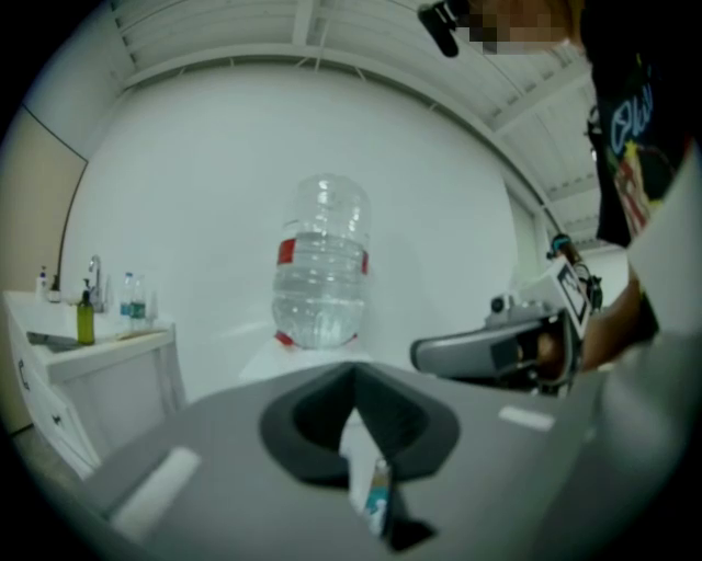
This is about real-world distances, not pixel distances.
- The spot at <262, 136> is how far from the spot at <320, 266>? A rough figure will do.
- 81 cm
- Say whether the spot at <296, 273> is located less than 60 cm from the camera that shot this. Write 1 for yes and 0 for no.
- 1
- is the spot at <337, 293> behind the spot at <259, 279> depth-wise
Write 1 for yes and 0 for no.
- 0
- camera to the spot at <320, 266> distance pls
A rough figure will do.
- 34 cm
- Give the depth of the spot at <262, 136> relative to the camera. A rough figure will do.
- 59 cm
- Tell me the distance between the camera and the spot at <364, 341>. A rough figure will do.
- 65 cm
